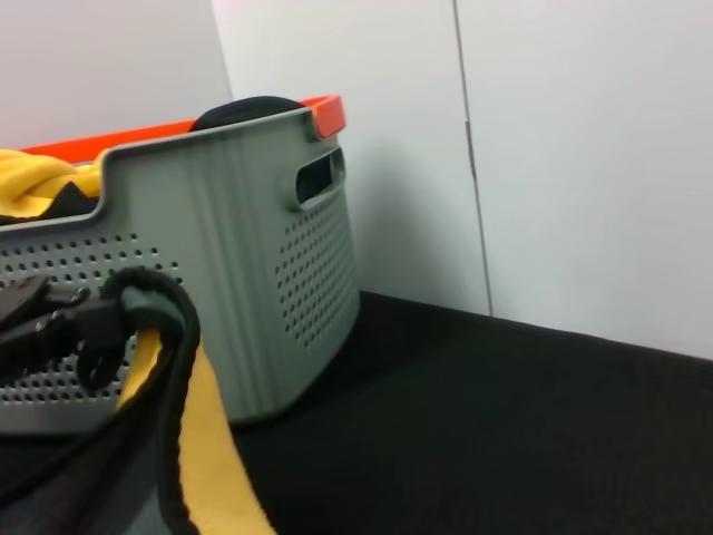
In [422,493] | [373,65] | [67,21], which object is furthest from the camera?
[67,21]

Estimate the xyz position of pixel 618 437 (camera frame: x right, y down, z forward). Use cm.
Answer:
(13.9, 9.2, 37.1)

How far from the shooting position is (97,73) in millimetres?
732

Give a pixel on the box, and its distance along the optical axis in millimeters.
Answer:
(223, 222), 402 millimeters

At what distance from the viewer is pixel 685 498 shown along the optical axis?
1.036ft

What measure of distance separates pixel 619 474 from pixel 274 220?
247mm

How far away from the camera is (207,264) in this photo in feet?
1.343

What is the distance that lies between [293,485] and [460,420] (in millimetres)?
108

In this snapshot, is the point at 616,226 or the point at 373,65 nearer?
the point at 616,226

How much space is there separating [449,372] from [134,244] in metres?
0.227

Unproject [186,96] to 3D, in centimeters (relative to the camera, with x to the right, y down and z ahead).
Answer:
(-21.1, -20.5, 80.6)

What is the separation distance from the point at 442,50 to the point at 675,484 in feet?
1.142

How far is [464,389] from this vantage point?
17.66 inches

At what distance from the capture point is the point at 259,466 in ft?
1.315

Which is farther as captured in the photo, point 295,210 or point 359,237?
point 359,237

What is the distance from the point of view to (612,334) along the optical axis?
494 millimetres

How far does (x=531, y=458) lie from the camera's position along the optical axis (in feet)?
1.192

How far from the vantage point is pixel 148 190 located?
1.282 ft
